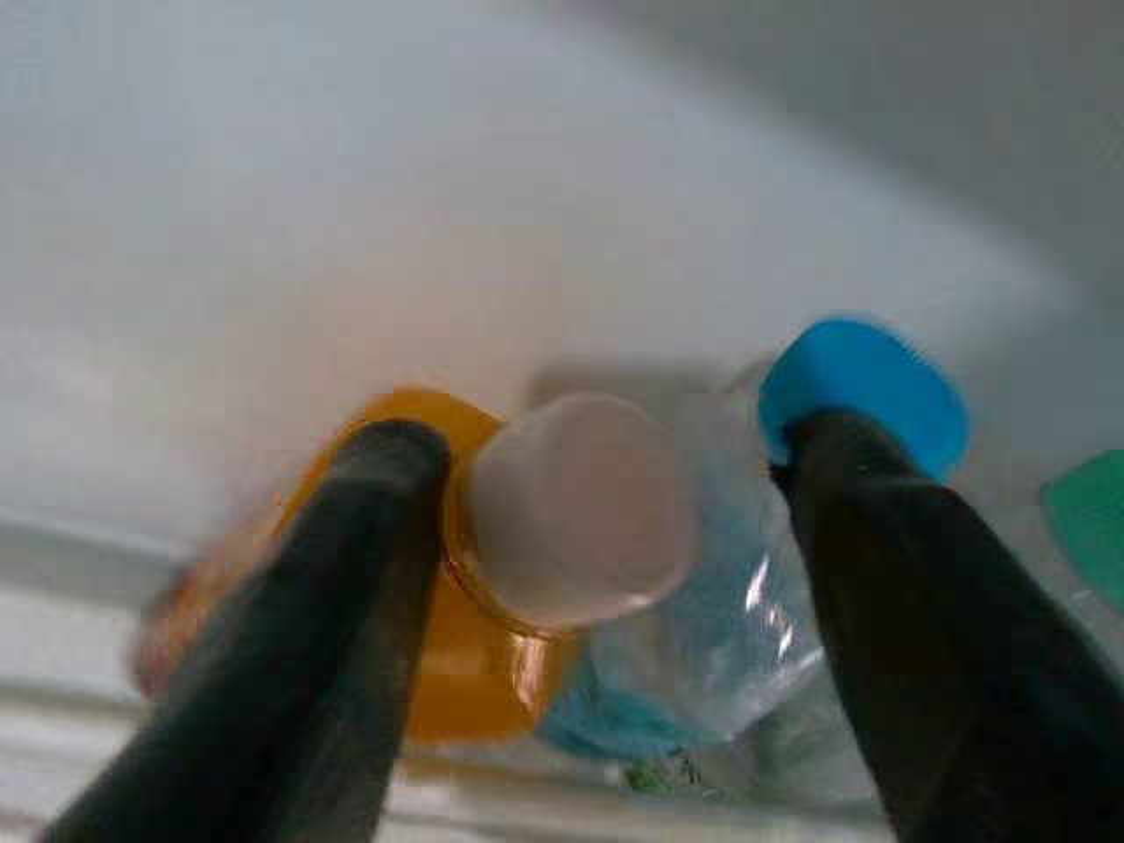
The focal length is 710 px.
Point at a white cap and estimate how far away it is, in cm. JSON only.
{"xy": [580, 496], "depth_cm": 7.9}
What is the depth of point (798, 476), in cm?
9.1
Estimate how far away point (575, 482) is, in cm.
7.9
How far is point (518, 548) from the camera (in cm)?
8.0
